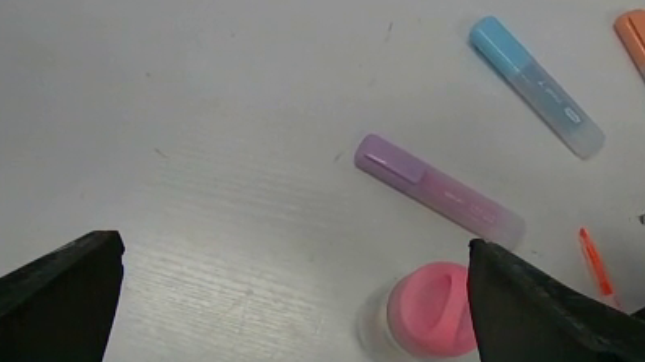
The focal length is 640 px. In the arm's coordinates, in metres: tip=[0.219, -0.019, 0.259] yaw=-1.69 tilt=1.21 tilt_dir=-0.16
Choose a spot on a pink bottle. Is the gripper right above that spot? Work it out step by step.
Pink bottle: pixel (411, 327)
Where the gripper would land: (273, 339)
Error right in the picture ≈ 0.058 m
Error up in the picture ≈ -0.004 m
Picture right, in the arm's axes = (cos(yaw), sin(yaw)) = (cos(-1.69), sin(-1.69)) = (-0.119, -0.993)
Picture up, in the arm's axes = (-sin(yaw), cos(yaw)) = (0.993, -0.119)
Move = error right × picture right + error up × picture up = 0.058 × (-0.119, -0.993) + (-0.004) × (0.993, -0.119) = (-0.011, -0.057) m
Target = tip + move = (0.219, -0.019) + (-0.011, -0.057) = (0.208, -0.076) m
Length of the move = √((-0.011)² + (-0.057)²) = 0.058 m
Lined up (within 0.02 m)? 0.058 ≥ 0.02, so no
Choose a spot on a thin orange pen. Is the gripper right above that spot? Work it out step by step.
Thin orange pen: pixel (588, 250)
Where the gripper would land: (273, 339)
Error right in the picture ≈ 0.204 m
Error up in the picture ≈ 0.057 m
Picture right, in the arm's axes = (cos(yaw), sin(yaw)) = (cos(-1.69), sin(-1.69)) = (-0.119, -0.993)
Picture up, in the arm's axes = (-sin(yaw), cos(yaw)) = (0.993, -0.119)
Move = error right × picture right + error up × picture up = 0.204 × (-0.119, -0.993) + 0.057 × (0.993, -0.119) = (0.032, -0.209) m
Target = tip + move = (0.219, -0.019) + (0.032, -0.209) = (0.251, -0.228) m
Length of the move = √(0.032² + (-0.209)²) = 0.211 m
Lined up (within 0.02 m)? 0.211 ≥ 0.02, so no
